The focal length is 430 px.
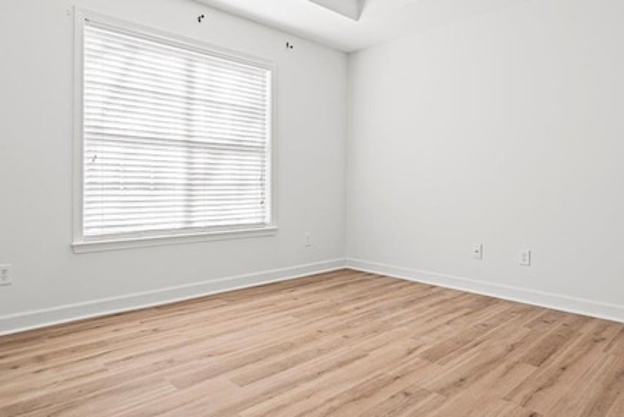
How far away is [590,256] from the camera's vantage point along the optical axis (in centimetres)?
331

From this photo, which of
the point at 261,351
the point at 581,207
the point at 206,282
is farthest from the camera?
the point at 206,282

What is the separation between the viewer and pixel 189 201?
3872 mm

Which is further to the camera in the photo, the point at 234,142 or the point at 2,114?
the point at 234,142

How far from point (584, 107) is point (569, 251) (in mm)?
1148

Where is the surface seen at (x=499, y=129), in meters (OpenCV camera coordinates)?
(1.69, -0.72, 3.81)

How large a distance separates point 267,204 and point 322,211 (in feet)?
2.46

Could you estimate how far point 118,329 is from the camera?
306 cm

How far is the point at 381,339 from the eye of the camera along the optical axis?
112 inches

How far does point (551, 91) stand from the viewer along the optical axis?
3465mm

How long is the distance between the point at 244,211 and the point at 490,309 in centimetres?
238

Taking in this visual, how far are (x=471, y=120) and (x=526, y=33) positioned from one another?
86 cm

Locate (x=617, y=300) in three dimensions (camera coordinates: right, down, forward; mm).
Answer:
(2266, 677, 3178)

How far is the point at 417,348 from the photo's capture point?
269cm

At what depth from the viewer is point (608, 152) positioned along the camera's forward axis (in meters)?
3.19

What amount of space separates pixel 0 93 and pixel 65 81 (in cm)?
40

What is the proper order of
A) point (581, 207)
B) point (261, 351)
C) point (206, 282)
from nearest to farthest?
point (261, 351) → point (581, 207) → point (206, 282)

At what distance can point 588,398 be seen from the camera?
205 centimetres

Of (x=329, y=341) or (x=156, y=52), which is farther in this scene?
(x=156, y=52)

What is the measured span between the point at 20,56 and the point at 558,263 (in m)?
4.23

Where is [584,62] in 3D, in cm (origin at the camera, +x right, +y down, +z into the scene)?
(215, -115, 327)

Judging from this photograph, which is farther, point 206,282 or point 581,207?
point 206,282

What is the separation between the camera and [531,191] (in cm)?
363
